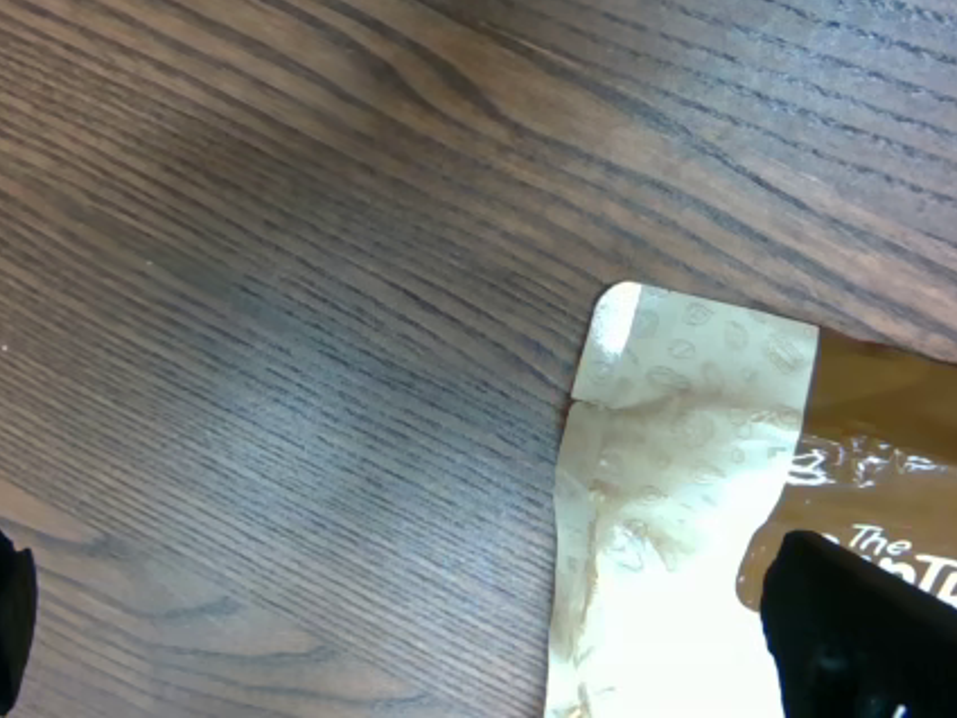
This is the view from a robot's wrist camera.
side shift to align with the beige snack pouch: right by 8.4 cm
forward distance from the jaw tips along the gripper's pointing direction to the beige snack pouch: 6.0 cm
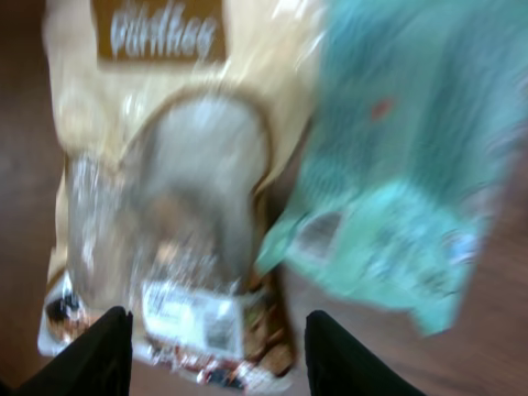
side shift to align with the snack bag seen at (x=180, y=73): left by 2.3 cm
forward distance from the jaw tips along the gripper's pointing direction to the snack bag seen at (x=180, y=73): 10.7 cm
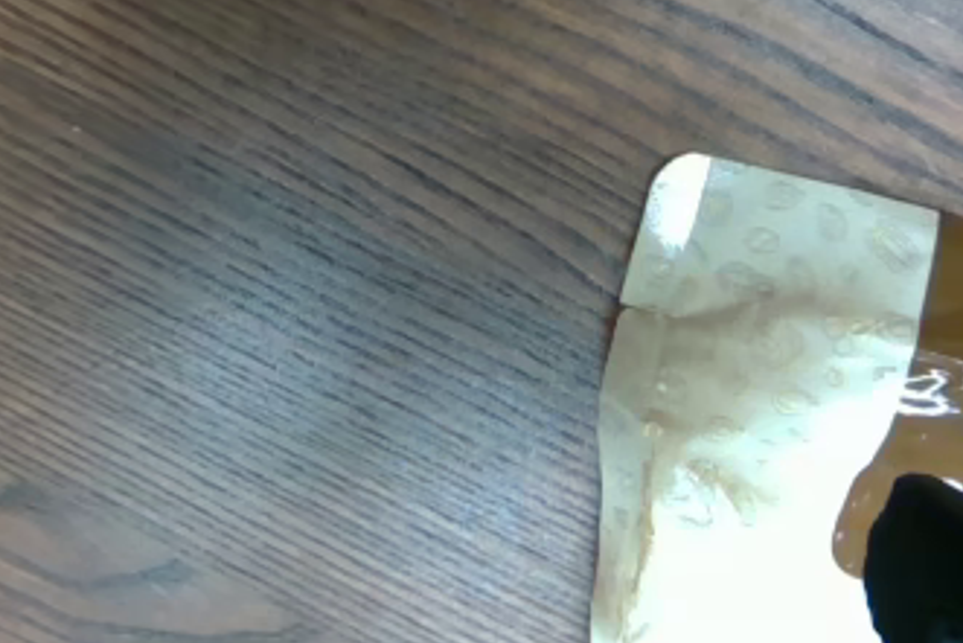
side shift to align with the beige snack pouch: right by 8.4 cm
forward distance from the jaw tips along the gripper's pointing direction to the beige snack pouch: 6.0 cm
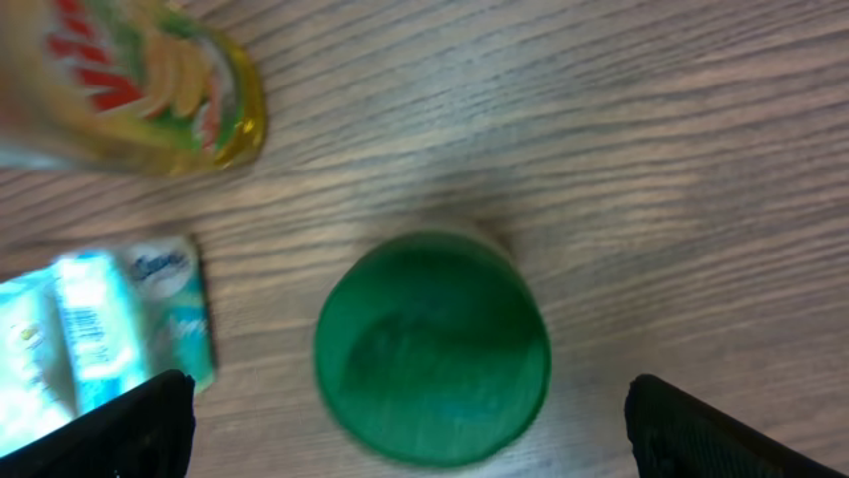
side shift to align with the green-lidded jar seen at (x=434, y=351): right by 0.4 cm
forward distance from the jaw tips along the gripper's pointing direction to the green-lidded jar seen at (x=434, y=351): 1.9 cm
